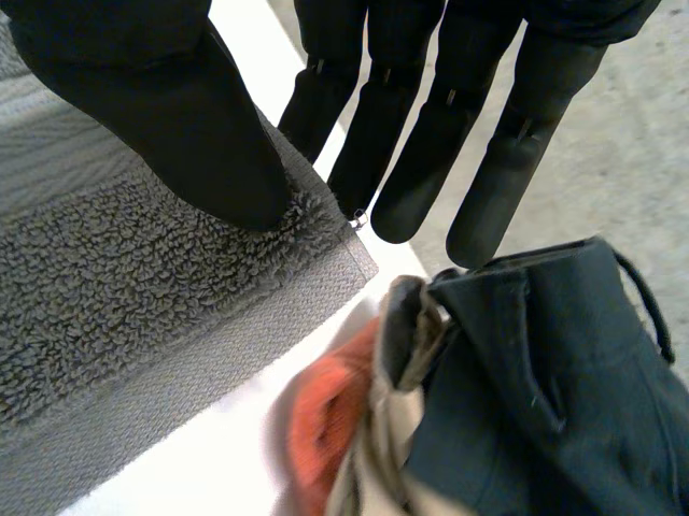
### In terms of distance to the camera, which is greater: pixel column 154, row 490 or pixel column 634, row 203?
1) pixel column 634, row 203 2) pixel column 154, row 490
1) pixel column 634, row 203

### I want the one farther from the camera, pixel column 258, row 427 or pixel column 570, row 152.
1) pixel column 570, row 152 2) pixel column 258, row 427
1) pixel column 570, row 152

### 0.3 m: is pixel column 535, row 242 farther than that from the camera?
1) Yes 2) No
1) Yes

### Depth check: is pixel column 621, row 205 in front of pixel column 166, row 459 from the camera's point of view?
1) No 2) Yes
1) No

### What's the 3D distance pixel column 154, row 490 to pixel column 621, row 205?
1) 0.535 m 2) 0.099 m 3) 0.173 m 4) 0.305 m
1) 0.535 m

